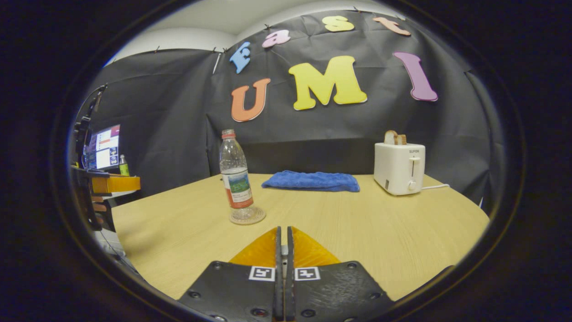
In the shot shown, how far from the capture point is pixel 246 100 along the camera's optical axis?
0.854m

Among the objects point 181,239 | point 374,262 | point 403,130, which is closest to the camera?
point 374,262

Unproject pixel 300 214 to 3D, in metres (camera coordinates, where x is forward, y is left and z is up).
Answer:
(0.319, -0.033, -0.142)

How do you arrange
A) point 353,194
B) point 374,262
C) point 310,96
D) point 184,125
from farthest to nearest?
point 184,125 → point 310,96 → point 353,194 → point 374,262

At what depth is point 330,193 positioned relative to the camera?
0.442 meters

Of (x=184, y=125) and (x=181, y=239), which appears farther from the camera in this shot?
(x=184, y=125)

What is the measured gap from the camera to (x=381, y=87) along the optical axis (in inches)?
18.06

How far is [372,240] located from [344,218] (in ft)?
0.328

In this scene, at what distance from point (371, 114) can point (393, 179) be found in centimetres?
34.3

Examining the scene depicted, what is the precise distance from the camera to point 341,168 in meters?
0.630

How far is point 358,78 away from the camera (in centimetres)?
50.9

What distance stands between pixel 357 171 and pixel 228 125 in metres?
0.850

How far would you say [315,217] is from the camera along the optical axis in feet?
0.975

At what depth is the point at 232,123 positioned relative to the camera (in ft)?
2.967

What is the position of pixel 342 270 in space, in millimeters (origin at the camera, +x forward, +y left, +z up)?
(58, -33, -73)

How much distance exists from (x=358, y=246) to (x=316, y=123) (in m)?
0.601

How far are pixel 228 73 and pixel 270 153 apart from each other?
914 mm

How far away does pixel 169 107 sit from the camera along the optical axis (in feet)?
2.633

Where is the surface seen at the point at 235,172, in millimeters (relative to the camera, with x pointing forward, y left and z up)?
(298, 108, -27)

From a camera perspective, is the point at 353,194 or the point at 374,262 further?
the point at 353,194

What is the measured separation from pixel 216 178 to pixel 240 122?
0.420 meters

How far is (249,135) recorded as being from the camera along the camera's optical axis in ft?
2.741

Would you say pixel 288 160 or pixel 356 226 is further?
pixel 288 160
